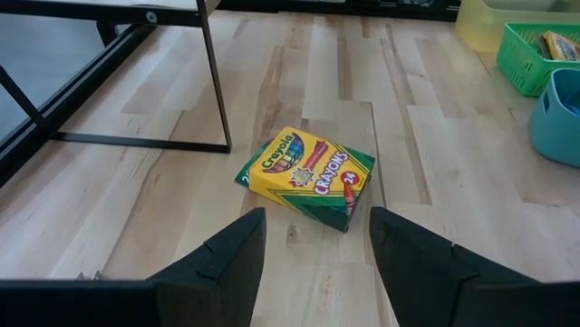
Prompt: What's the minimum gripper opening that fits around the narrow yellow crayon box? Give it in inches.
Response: 3.8

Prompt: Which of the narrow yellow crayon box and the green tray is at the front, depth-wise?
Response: narrow yellow crayon box

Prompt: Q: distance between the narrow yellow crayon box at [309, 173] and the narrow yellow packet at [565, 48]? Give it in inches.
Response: 15.7

